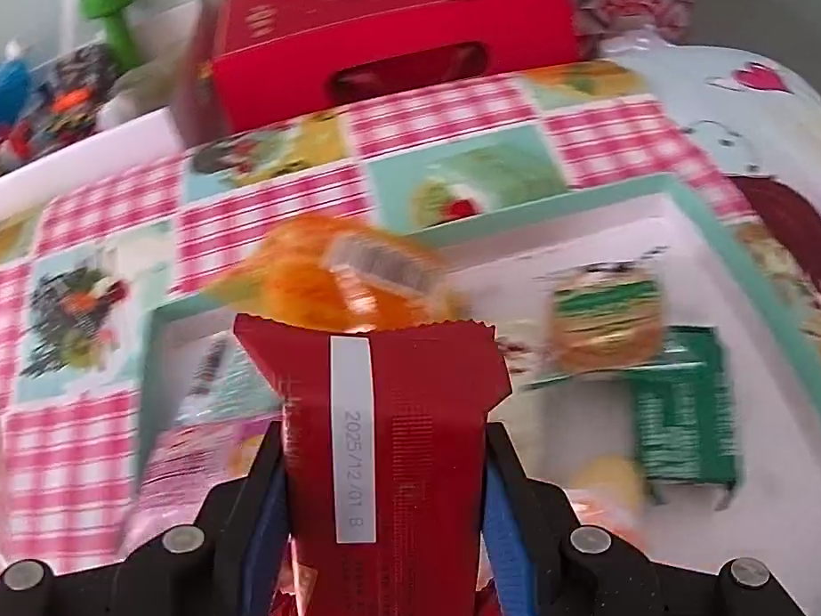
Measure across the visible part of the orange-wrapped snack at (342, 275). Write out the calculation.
Physical size: about 9.5 cm
Edge pixels: (243, 260), (457, 293)
Apparent size = sqrt((457 - 243)^2 + (293 - 260)^2) = 217 px
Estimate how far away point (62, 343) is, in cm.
30.5
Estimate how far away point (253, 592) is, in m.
0.07
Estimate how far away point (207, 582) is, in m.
0.07
